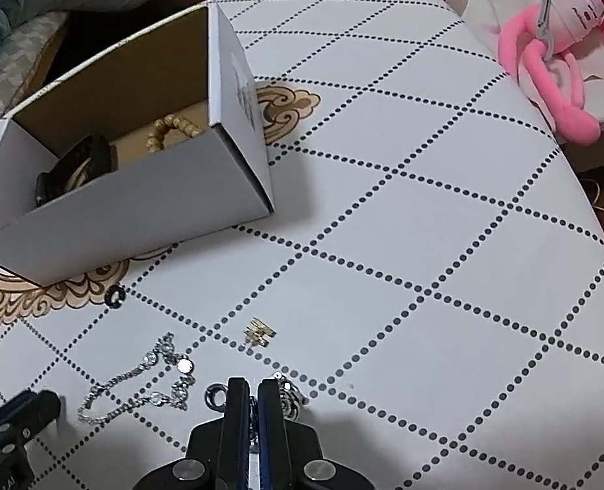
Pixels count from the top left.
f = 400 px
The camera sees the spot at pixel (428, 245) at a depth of 18.3 cm.
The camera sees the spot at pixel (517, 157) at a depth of 19.0 cm.
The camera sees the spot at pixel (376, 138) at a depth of 21.8 cm.
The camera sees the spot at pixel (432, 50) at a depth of 24.0 cm.
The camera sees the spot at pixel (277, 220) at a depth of 21.0 cm.
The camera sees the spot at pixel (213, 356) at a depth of 18.5 cm.
